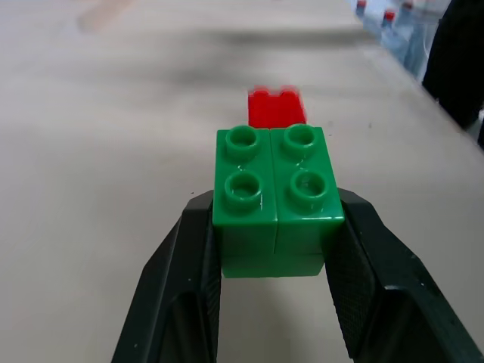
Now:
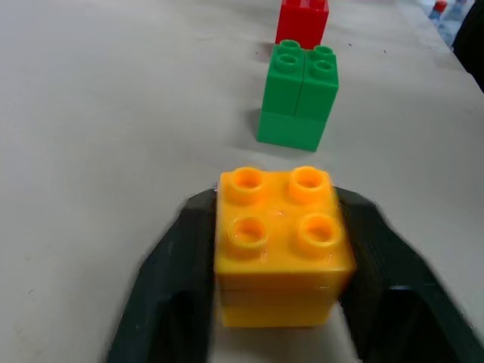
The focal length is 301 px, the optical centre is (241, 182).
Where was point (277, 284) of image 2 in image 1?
on the gripper
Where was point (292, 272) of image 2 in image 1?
moved
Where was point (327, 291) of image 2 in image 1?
on the gripper
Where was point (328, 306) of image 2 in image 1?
on the gripper
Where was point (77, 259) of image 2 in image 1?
out of view
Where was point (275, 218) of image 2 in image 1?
moved
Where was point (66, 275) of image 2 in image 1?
out of view
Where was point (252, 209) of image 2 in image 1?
moved
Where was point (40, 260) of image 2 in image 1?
out of view
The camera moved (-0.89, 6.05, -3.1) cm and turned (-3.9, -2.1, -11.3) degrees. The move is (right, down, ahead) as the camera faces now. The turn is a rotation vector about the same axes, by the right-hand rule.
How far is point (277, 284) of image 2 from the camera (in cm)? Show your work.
Same point in image 1: it moves with the camera, so can't triangulate
Depth by eye ≈ 7.1 cm
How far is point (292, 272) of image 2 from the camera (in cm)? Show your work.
Same point in image 1: it moved, so can't triangulate
Depth by eye ≈ 6.8 cm
